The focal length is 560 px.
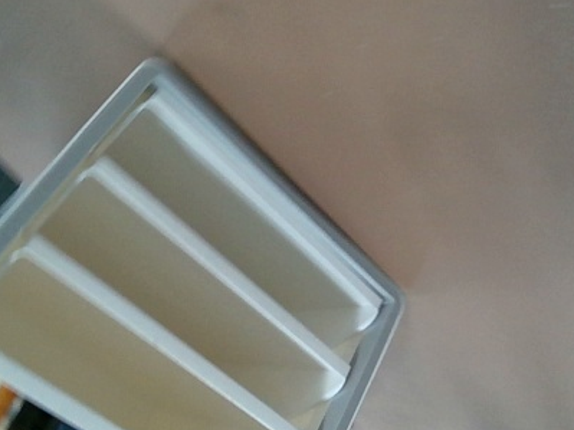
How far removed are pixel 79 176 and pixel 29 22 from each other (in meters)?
0.172

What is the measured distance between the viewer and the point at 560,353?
0.427 m

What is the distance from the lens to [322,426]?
422 millimetres

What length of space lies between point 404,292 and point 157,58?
0.891ft

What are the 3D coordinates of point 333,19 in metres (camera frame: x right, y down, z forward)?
(0.024, -0.102, 0.300)

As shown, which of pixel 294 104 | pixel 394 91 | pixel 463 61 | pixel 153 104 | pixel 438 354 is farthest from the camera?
pixel 438 354

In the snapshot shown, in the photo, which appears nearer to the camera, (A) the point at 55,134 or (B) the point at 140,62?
(B) the point at 140,62

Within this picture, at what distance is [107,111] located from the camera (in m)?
0.360

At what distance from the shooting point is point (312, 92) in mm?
350

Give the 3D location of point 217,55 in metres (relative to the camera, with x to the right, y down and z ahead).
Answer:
(-0.045, -0.102, 0.366)

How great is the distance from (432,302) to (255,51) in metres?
0.252

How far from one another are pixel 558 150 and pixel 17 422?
0.350 meters

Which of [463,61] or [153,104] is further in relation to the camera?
[153,104]

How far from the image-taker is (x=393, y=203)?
1.283ft

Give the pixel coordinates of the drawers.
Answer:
(187, 337)

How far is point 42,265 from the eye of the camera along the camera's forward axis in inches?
12.89

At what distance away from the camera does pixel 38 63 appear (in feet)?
1.604

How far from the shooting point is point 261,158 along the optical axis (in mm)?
426
